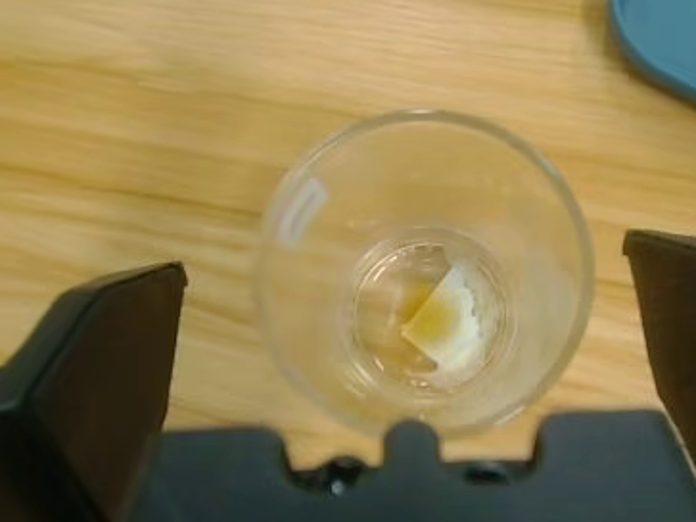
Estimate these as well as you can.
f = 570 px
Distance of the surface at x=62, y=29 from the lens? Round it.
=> 25 cm
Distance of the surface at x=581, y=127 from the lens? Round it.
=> 20 cm
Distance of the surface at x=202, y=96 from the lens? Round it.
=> 23 cm
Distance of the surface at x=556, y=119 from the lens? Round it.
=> 20 cm
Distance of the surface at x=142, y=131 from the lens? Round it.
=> 23 cm
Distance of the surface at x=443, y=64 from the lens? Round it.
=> 22 cm
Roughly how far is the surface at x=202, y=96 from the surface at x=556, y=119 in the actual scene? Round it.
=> 13 cm
